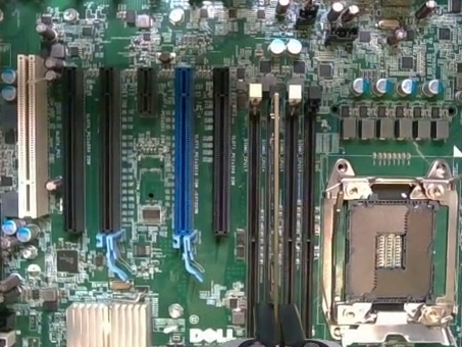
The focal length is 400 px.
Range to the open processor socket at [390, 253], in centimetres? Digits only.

22.9

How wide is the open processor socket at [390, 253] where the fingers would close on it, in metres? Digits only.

0.077

